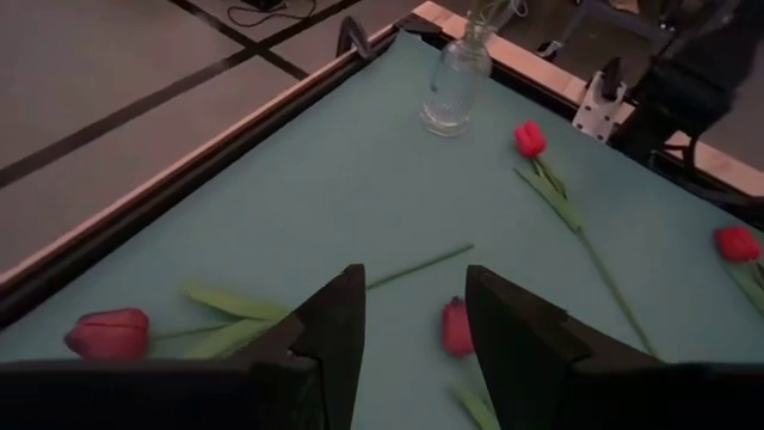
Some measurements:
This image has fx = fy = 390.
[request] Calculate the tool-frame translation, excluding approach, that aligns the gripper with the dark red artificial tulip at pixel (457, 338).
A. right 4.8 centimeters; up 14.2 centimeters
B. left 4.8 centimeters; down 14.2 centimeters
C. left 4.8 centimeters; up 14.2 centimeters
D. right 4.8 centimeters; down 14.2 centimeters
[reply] D.
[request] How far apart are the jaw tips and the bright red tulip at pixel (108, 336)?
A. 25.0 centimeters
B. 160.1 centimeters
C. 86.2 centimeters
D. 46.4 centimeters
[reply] A.
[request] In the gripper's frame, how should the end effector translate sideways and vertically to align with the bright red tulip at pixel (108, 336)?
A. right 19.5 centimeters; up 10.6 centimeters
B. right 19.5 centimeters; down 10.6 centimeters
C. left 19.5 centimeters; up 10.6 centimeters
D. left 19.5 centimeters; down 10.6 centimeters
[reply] D.
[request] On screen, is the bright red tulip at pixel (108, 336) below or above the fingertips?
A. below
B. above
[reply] A.
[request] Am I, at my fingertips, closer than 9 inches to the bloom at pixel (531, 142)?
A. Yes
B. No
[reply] B.
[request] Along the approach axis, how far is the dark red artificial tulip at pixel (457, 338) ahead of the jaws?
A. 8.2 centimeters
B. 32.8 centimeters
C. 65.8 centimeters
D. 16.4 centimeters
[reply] D.
